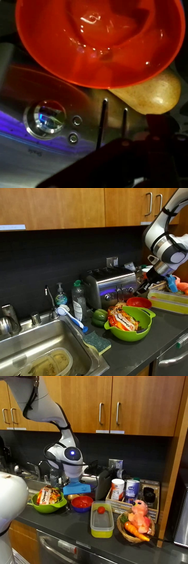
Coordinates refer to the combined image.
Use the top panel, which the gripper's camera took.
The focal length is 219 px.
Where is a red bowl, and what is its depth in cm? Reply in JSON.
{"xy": [102, 59], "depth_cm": 23.8}
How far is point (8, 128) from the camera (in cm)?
18.7
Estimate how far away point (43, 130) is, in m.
0.202
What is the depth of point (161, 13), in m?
0.191
